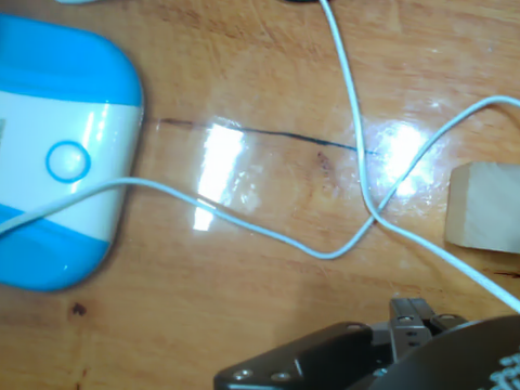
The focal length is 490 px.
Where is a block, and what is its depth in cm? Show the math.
Position in the image: (505, 195)
Opposite edges: (499, 250), (508, 164)
Span in the image = √((508 - 499)² + (250 - 164)²) = 86 px
Actual span ≈ 4.7 cm
Distance from the camera = focal length × actual span / span in the image = 490 × 4.7 / 86 = 26.8 cm
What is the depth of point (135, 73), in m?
0.325
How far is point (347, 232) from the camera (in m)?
0.324
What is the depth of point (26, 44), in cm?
31.7
